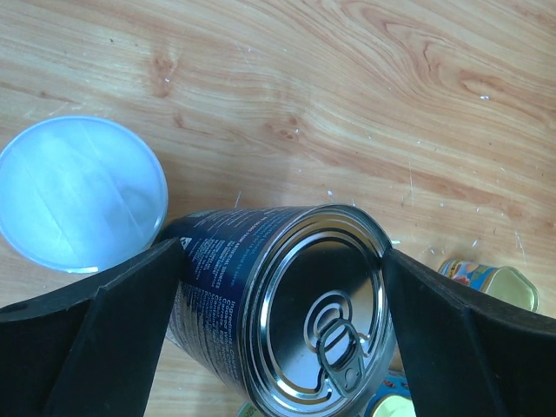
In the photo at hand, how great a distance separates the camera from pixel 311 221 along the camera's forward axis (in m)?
0.12

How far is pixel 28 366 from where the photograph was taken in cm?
6.1

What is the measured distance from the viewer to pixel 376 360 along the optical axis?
0.464 ft

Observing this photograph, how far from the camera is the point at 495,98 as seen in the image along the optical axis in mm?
297

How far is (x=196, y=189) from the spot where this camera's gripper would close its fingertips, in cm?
10.0

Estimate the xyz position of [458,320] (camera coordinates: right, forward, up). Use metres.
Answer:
(0.044, 0.085, -0.028)

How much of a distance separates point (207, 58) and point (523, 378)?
22.8 centimetres

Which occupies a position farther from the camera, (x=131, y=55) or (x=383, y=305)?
(x=131, y=55)

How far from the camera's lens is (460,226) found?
0.29m

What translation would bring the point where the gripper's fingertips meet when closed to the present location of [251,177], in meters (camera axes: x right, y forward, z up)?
(-0.021, 0.086, 0.042)

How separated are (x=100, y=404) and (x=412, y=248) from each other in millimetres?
246

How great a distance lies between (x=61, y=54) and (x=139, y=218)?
126 millimetres

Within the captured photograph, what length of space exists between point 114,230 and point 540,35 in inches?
15.39

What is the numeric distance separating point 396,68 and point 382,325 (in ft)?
0.68

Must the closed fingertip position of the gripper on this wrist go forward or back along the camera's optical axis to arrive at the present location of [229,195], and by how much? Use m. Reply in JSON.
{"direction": "forward", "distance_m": 0.082}

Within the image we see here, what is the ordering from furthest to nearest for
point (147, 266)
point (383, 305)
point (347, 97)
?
point (347, 97) → point (383, 305) → point (147, 266)

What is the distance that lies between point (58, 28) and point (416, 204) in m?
0.27

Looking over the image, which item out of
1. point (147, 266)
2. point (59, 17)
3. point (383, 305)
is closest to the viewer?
point (147, 266)

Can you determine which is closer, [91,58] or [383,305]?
[383,305]

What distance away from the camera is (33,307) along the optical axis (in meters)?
0.07

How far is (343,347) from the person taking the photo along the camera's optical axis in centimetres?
13.3

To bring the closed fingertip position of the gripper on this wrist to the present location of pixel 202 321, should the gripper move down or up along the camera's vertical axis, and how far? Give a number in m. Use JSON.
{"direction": "down", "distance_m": 0.024}

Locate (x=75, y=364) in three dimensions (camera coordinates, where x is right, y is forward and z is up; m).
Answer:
(-0.046, 0.074, -0.034)

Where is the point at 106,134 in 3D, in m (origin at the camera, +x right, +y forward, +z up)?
(-0.076, 0.145, 0.033)

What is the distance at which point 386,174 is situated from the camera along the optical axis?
0.27 metres

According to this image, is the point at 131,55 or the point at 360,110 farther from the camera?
the point at 360,110

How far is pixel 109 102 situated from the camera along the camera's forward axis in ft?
0.68
